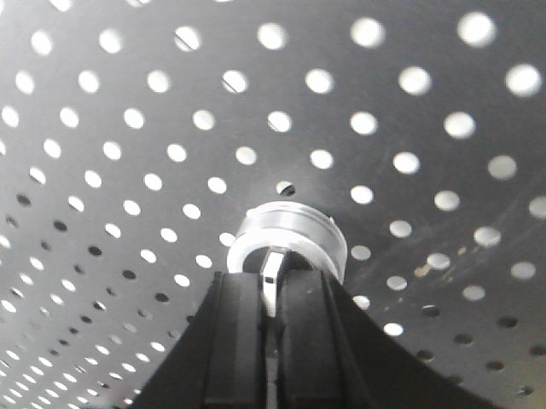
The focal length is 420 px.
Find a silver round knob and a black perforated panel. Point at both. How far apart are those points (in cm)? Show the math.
Silver round knob: at (295, 233), depth ≈ 12.2 cm
Black perforated panel: at (128, 128), depth ≈ 13.7 cm
Gap in the image plane ≈ 6.2 cm
Depth gap = 13.7 - 12.2 = 1.5 cm
Distance = √(gap in the image plane² + depth gap²) = √(6.2² + 1.5²) = 6.4 cm
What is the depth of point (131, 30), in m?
0.12
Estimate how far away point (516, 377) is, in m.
0.15
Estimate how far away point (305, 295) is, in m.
0.10
